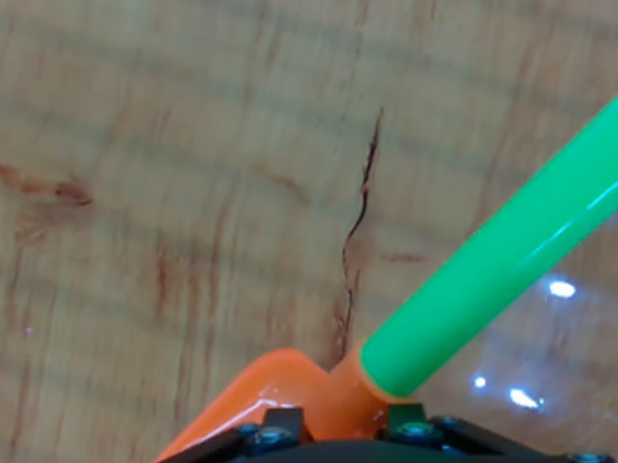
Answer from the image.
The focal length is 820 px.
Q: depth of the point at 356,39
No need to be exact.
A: 399 millimetres
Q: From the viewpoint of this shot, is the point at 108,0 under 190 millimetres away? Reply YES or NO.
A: NO
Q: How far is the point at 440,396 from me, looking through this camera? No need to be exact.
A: 402 millimetres
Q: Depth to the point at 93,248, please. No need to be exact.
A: 409 millimetres
